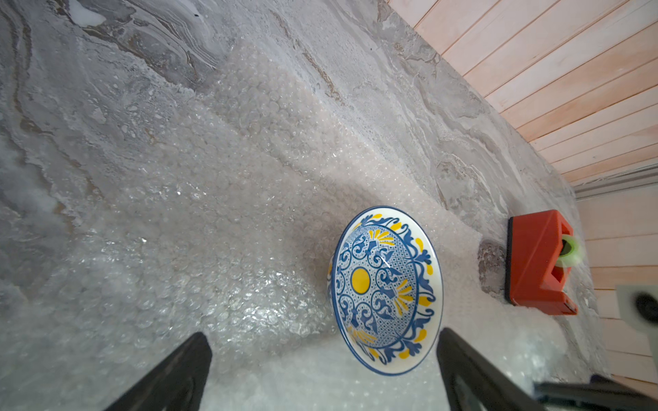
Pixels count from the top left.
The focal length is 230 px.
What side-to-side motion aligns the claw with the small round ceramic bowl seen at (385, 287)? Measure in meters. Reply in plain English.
To line the gripper up with the small round ceramic bowl, it needs to move 0.057 m to the right.
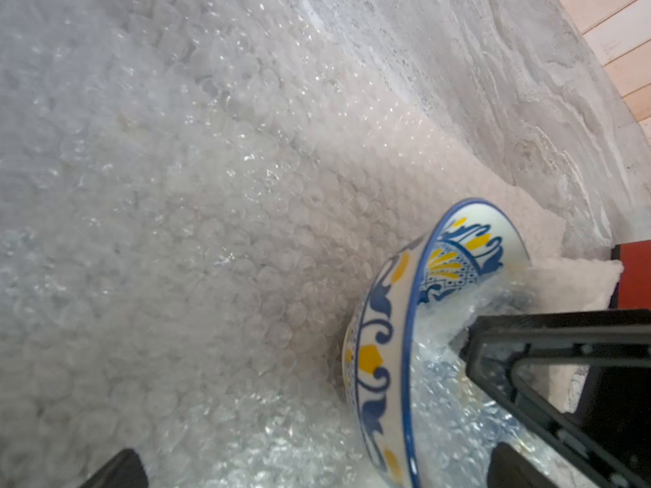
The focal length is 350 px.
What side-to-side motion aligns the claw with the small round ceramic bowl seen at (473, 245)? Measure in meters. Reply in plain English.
To line the gripper up with the small round ceramic bowl, it needs to move 0.069 m to the right.
